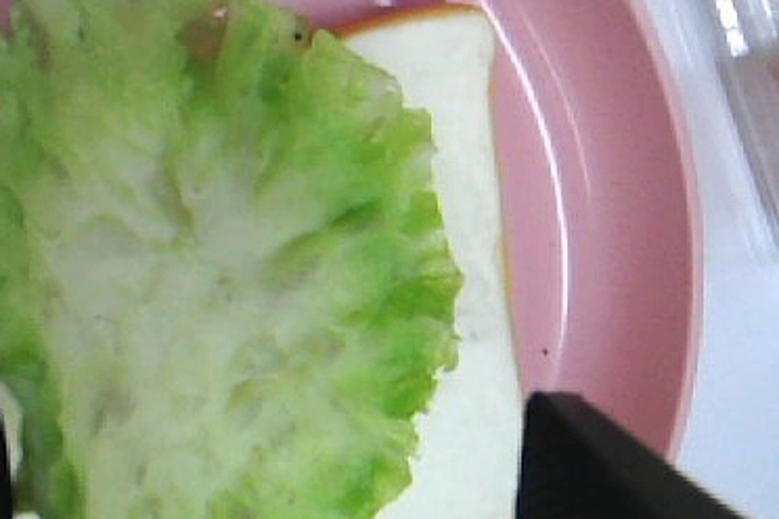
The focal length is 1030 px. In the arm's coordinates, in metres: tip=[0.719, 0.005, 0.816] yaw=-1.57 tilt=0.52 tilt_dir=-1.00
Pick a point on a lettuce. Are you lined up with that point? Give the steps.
Lettuce: at (212, 279)
Spot straight below the gripper: (72, 339)
Gap right in the picture ≈ 0.016 m
Gap up in the picture ≈ 0.014 m
Picture right, in the arm's axes = (cos(yaw), sin(yaw)) = (cos(-1.57), sin(-1.57)) = (0.001, -1.000)
Picture up, in the arm's axes = (-sin(yaw), cos(yaw)) = (1.000, 0.001)
Move = gap right × picture right + gap up × picture up = 0.016 × (0.001, -1.000) + 0.014 × (1.000, 0.001) = (0.014, -0.016) m
New position = tip + move = (0.719, 0.005) + (0.014, -0.016) = (0.733, -0.011) m
Distance to move = √(0.014² + (-0.016)²) = 0.021 m
Lined up (within 0.02 m)? 0.021 ≥ 0.02, so no
